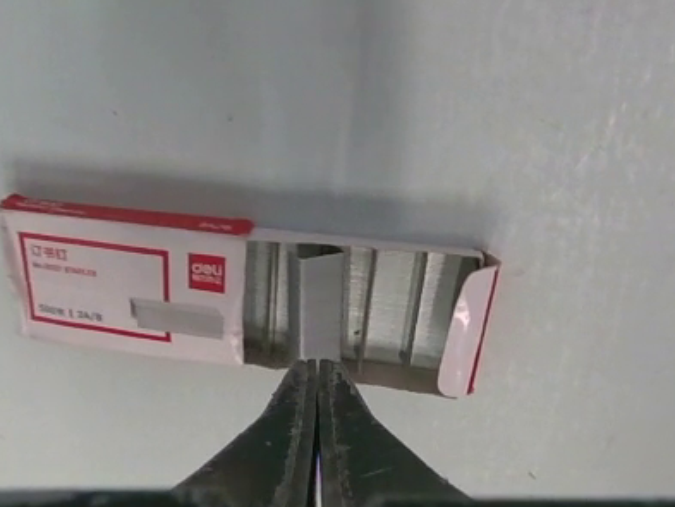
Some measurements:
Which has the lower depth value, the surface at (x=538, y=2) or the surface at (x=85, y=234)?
The surface at (x=538, y=2).
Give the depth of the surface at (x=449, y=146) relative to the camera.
160 mm.
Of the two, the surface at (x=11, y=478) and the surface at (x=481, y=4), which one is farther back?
The surface at (x=11, y=478).
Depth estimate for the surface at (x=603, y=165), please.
157 mm.
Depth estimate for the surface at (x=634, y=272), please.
164 mm.
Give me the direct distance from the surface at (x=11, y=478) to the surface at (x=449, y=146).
183 mm.
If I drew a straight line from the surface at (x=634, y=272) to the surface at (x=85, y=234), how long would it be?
137 mm.
